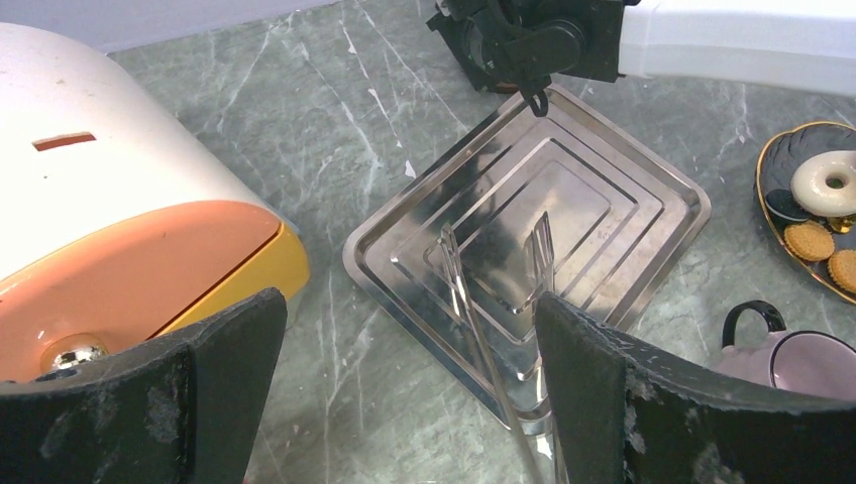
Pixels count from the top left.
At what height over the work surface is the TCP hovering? ~10.4 in
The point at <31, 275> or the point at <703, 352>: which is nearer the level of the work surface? the point at <703, 352>
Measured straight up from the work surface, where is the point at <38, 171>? ~9.7 in
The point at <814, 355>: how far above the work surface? ~2.8 in
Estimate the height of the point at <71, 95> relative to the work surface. ~9.1 in
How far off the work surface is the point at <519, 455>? ~0.0 in
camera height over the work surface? ~16.1 in
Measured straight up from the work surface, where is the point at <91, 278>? ~9.3 in
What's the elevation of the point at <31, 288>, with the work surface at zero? ~9.7 in
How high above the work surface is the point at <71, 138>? ~9.4 in
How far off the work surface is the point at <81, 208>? ~9.7 in
